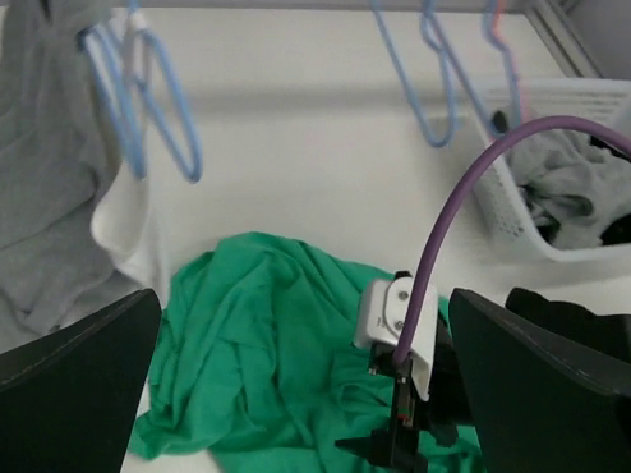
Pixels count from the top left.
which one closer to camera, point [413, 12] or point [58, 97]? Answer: Looking at point [413, 12] and point [58, 97], what sits nearer the lens is point [58, 97].
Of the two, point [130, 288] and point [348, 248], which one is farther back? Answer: Between point [130, 288] and point [348, 248], the more distant from the lens is point [348, 248].
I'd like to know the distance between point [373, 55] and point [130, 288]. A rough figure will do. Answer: From point [373, 55] to point [130, 288] it is 53 cm.
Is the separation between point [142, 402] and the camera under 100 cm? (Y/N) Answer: Y
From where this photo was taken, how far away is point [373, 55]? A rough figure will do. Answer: The camera is separated from point [373, 55] by 77 cm.
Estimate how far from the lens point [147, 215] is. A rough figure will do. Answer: The depth of point [147, 215] is 32 cm.
